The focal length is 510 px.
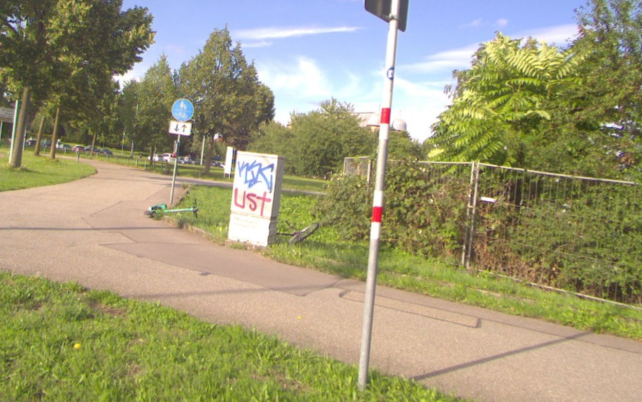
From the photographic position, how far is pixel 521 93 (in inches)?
390

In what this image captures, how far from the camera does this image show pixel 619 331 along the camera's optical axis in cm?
628

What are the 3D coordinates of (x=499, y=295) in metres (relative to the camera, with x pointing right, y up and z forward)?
(2.29, -1.17, 7.00)

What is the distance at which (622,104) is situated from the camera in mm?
7920

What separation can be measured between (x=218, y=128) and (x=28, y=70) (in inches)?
558

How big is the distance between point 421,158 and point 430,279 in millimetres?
3725

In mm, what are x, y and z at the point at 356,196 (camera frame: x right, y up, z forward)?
(799, 106, 11828)

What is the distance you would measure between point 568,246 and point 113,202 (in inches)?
395

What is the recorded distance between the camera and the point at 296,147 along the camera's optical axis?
61884 millimetres

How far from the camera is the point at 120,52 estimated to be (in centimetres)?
1687

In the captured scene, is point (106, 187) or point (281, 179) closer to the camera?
point (281, 179)

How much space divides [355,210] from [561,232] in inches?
198

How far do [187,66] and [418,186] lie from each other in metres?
24.2

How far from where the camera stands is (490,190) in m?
9.70

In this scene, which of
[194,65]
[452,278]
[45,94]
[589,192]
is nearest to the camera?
[452,278]

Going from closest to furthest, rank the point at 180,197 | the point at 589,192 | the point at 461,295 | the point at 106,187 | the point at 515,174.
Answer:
the point at 461,295, the point at 589,192, the point at 515,174, the point at 180,197, the point at 106,187

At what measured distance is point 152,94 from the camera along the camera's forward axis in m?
38.5

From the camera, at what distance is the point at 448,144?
425 inches

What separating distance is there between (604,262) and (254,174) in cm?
664

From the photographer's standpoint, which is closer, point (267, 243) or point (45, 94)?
point (267, 243)

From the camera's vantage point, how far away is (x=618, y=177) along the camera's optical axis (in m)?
8.53

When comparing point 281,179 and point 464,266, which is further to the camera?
point 464,266

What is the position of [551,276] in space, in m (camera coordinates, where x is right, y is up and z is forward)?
(3.88, -1.22, 9.26)
